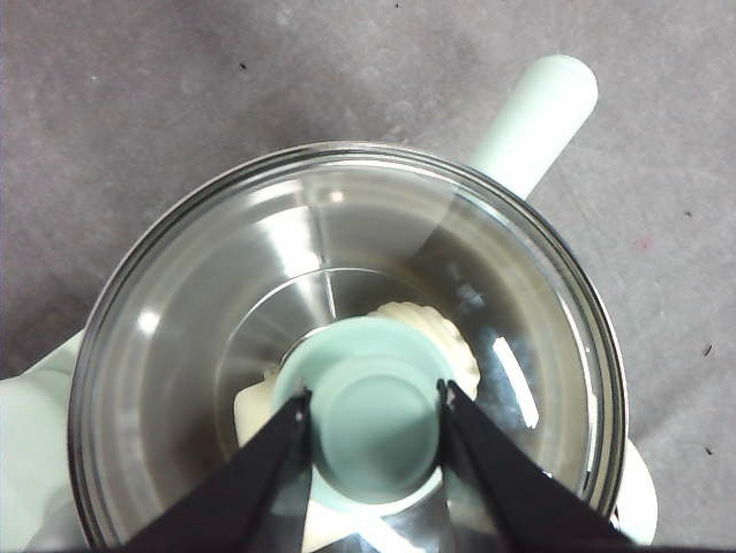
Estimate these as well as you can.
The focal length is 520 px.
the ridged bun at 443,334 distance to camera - 0.18 meters
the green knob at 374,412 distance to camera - 0.11 meters
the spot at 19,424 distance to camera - 0.21 meters
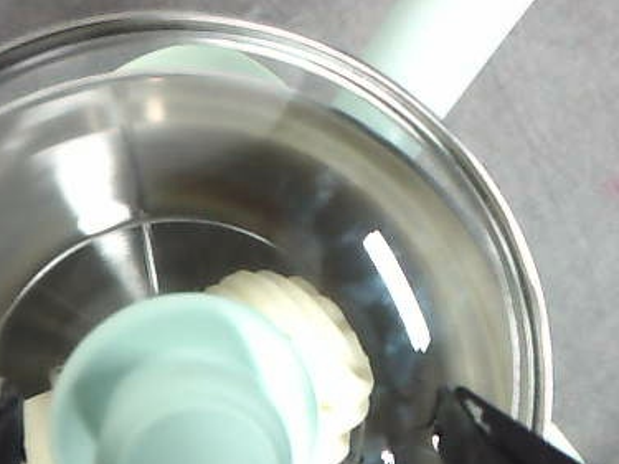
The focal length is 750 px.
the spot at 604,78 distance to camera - 0.34 meters
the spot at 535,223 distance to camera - 0.33 meters
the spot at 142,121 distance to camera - 0.16 meters
